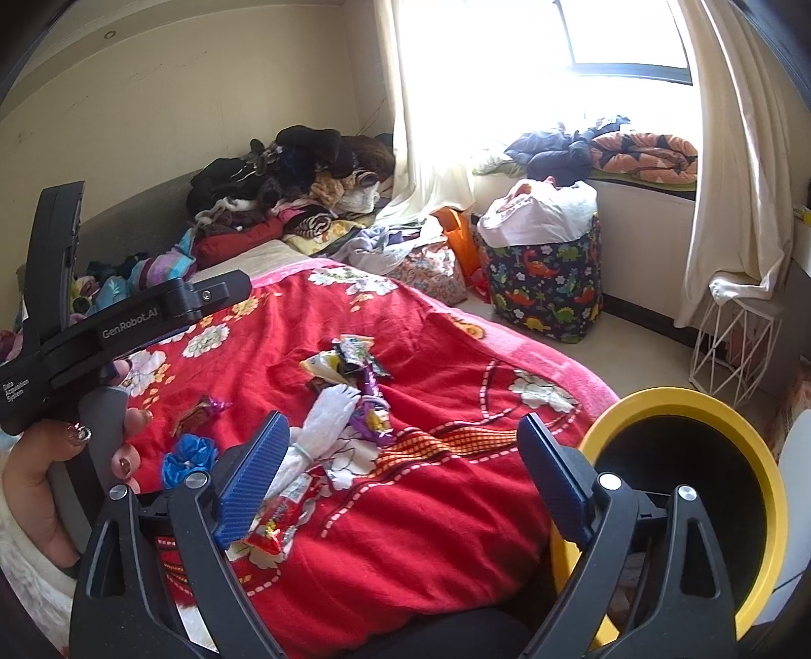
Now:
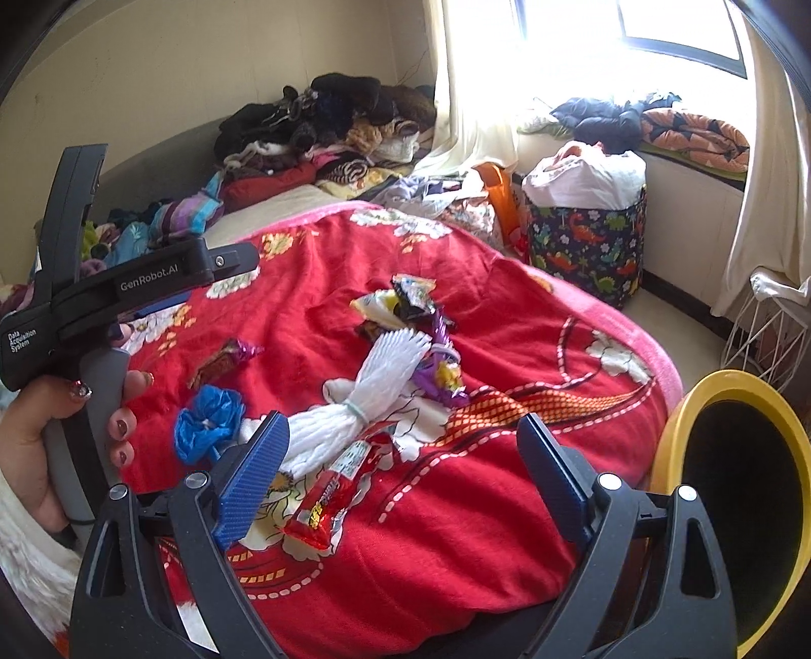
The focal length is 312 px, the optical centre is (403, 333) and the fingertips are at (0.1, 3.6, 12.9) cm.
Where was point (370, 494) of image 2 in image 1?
[314, 515]
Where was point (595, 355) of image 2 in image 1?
[517, 391]
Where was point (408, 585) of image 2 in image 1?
[346, 586]
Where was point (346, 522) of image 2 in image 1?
[295, 537]
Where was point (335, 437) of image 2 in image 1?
[286, 471]
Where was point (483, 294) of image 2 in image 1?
[416, 347]
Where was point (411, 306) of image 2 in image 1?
[348, 364]
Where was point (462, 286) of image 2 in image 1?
[398, 340]
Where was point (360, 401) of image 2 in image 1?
[305, 444]
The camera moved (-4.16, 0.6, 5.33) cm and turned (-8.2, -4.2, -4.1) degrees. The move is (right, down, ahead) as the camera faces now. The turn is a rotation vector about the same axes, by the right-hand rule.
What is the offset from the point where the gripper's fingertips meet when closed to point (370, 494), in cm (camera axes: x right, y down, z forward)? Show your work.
In image 1: (314, 515)
Lens distortion: too large to triangulate
Estimated depth ~ 17.5 cm
Right of the camera ~ -2.1 cm
Down from the camera ~ 10.1 cm
From the fingertips = (right, down, depth) - fingertips = (-2.1, 10.1, 17.5) - (0.1, 3.6, 12.9) = (-2.2, 6.5, 4.6) cm
Is that point where the fingertips would close? no
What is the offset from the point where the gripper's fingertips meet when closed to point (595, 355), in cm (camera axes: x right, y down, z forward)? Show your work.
In image 1: (517, 391)
Lens distortion: too large to triangulate
Estimated depth ~ 25.4 cm
Right of the camera ~ 18.3 cm
Down from the camera ~ 2.1 cm
From the fingertips = (right, down, depth) - fingertips = (18.3, 2.1, 25.4) - (0.1, 3.6, 12.9) = (18.2, -1.5, 12.5) cm
Is that point where the fingertips would close? no
